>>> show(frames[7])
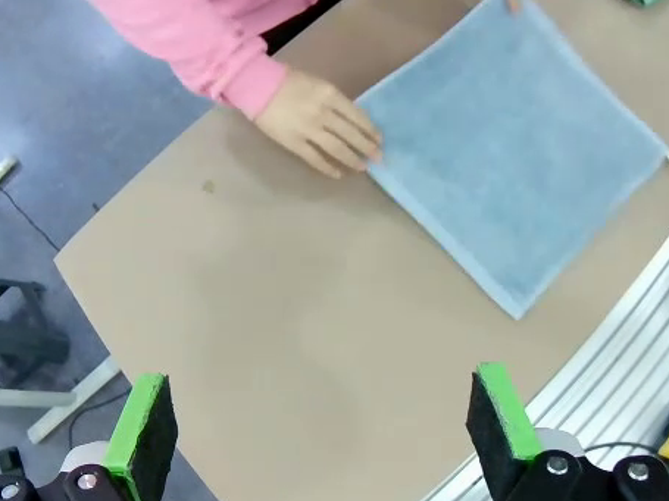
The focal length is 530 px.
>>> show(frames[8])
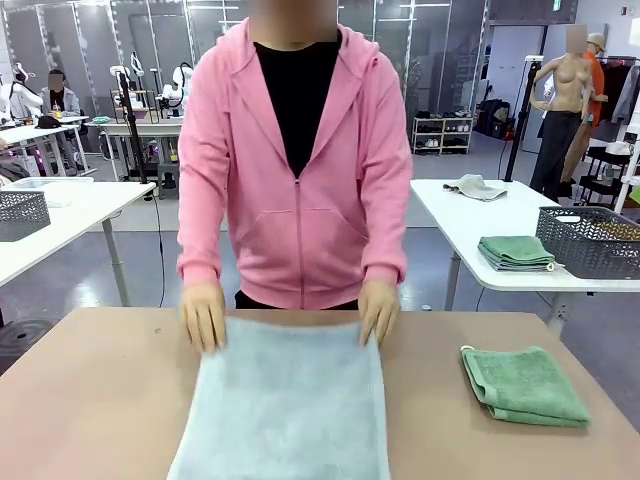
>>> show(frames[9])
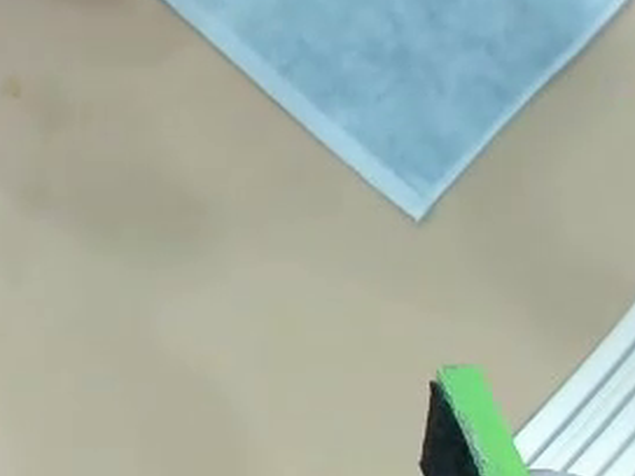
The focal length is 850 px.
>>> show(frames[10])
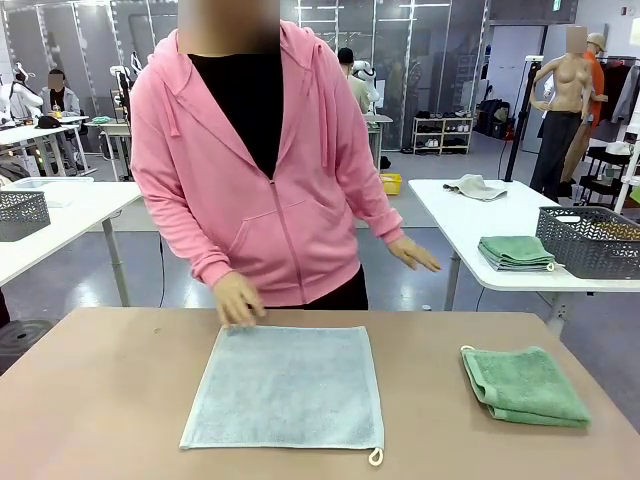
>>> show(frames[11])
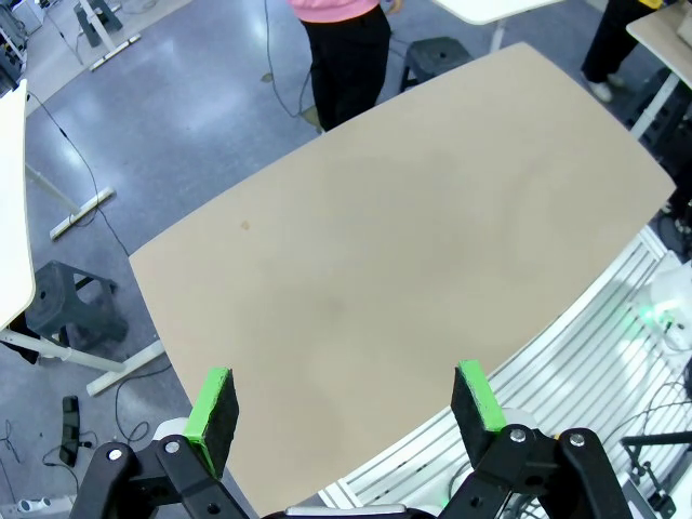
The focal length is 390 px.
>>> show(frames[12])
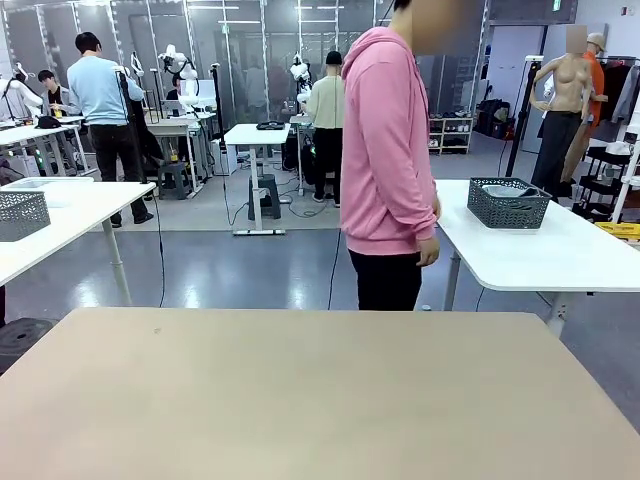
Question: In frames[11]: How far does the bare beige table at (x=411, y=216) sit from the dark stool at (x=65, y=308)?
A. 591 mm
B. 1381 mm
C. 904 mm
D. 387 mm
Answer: B.

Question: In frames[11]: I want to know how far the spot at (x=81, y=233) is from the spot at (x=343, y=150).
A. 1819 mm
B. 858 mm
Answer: A.

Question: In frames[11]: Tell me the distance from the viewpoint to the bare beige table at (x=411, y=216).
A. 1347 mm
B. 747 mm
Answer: B.

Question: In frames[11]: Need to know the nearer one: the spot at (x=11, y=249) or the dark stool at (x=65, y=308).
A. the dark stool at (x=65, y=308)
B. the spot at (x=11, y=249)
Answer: B.

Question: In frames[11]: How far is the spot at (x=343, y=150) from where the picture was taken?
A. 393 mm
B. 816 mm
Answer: B.

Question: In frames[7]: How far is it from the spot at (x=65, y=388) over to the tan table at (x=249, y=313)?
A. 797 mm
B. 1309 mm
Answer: B.

